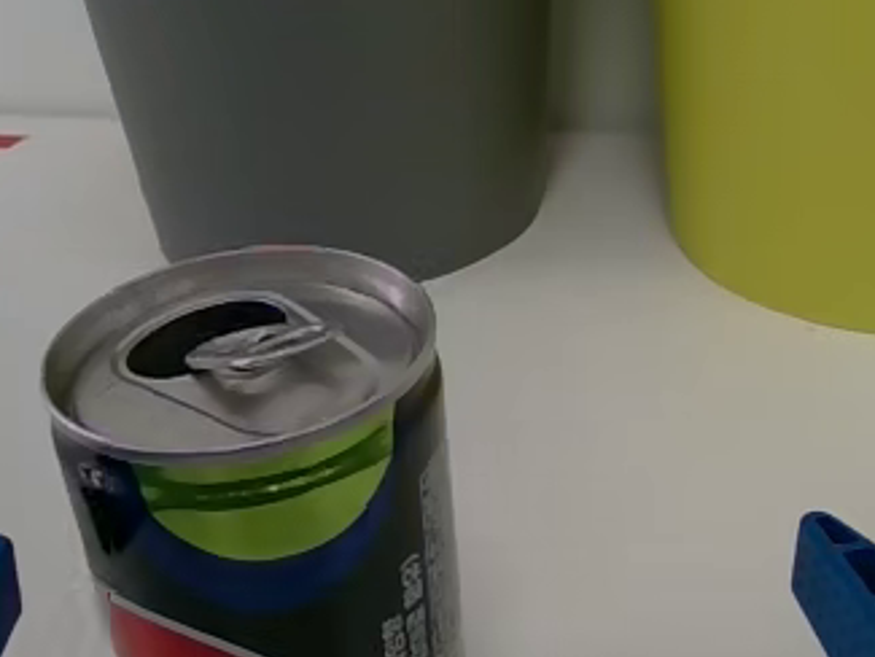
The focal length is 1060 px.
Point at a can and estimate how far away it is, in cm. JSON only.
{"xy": [267, 612], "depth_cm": 12.8}
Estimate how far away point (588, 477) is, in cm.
27.2
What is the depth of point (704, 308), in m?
0.346
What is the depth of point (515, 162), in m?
0.390
